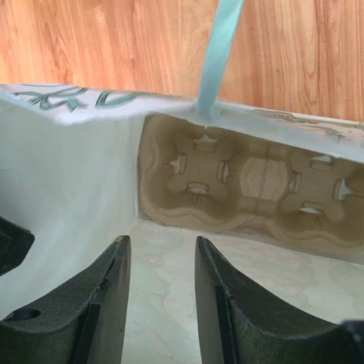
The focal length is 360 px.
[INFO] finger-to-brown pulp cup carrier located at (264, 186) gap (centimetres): 18.5
